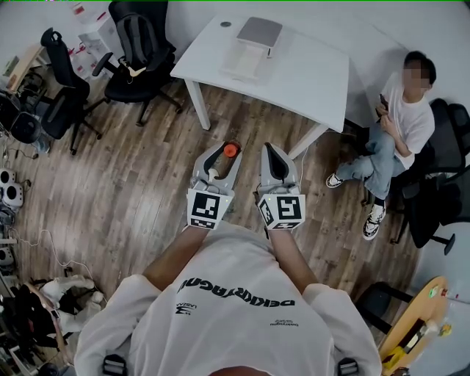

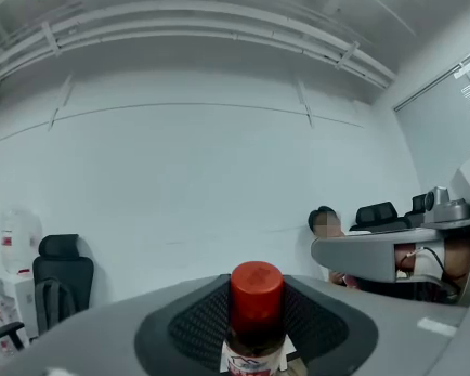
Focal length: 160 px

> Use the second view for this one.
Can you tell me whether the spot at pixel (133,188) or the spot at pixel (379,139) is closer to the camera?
The spot at pixel (133,188).
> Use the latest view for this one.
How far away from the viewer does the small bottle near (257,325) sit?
Approximately 0.08 m.
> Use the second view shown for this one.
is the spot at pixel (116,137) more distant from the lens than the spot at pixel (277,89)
No.
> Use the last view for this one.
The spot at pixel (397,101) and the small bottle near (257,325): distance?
Approximately 3.01 m.
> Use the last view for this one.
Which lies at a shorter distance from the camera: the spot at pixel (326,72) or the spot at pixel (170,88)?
The spot at pixel (170,88).
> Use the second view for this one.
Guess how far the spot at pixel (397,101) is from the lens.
Approximately 1.53 m.
